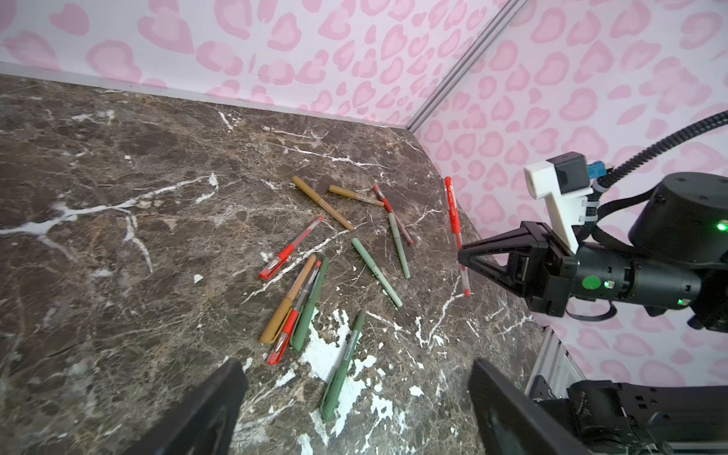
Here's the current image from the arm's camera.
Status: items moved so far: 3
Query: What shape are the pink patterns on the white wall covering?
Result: Heart shapes
Query: Please report the distance between the lens and the lone dark green pen at [344, 366].
Result: about 334 millimeters
Query: Can you confirm the lone dark green pen at [344, 366] lies to the right of the end effector? True or false?
Result: false
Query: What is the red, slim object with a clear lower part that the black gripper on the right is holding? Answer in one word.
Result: Pen
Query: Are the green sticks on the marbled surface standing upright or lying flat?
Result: The green sticks are lying flat.
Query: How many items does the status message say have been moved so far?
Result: The status message says 3 items have been moved so far.
